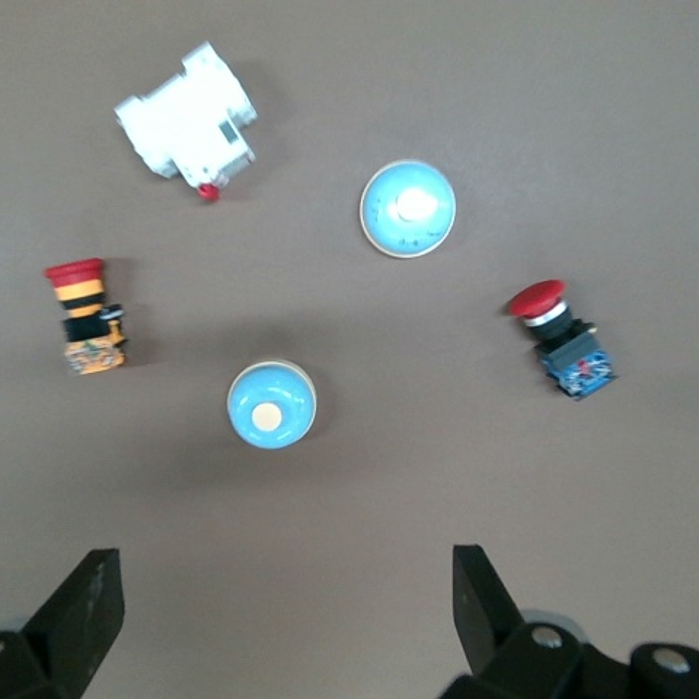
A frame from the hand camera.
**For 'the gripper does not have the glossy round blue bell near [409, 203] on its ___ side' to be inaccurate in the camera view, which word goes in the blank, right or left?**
Right.

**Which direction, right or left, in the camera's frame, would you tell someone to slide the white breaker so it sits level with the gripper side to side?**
Right.

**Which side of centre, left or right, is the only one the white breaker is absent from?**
Right.

